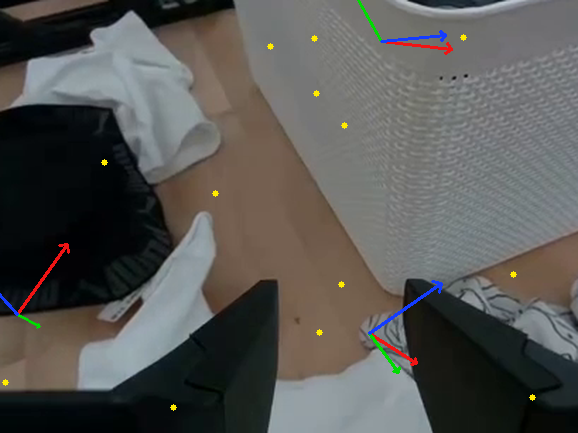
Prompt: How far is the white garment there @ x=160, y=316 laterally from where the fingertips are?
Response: Left 99 mm

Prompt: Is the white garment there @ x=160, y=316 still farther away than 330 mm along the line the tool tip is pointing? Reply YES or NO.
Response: NO

